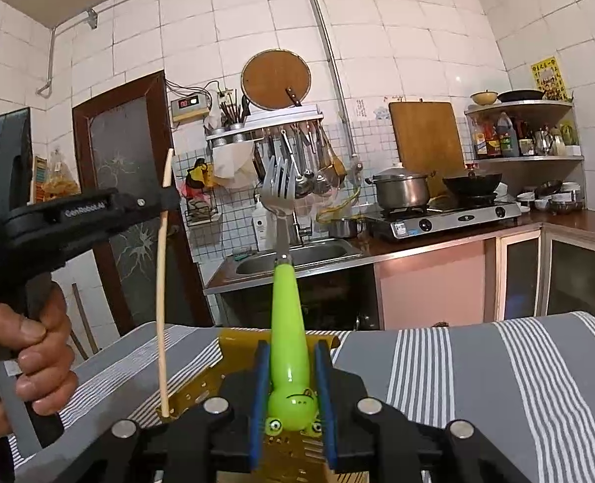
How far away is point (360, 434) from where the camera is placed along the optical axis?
0.064 meters

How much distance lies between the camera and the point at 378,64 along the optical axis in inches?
59.27

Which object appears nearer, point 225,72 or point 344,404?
point 344,404

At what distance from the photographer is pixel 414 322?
115.3cm

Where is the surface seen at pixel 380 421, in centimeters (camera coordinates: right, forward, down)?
(2.1, 6.5, 4.5)

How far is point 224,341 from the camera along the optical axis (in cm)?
24.6

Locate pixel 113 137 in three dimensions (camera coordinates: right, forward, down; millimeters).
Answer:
(-1052, 1458, -627)

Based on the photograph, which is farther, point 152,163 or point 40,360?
point 152,163

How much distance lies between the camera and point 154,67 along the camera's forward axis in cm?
140.2

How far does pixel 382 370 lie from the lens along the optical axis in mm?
393

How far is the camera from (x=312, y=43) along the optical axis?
1.460m

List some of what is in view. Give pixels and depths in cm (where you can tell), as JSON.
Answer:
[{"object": "fork", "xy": [285, 309], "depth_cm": 13.6}, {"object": "chopstick", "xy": [160, 290]}]

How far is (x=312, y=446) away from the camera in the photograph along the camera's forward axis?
0.482 feet

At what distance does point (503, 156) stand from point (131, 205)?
1.926 metres

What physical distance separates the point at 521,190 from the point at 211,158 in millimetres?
1903

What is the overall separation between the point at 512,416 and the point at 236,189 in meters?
1.496

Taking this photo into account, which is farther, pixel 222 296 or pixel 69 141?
pixel 69 141

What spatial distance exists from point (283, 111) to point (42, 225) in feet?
4.954
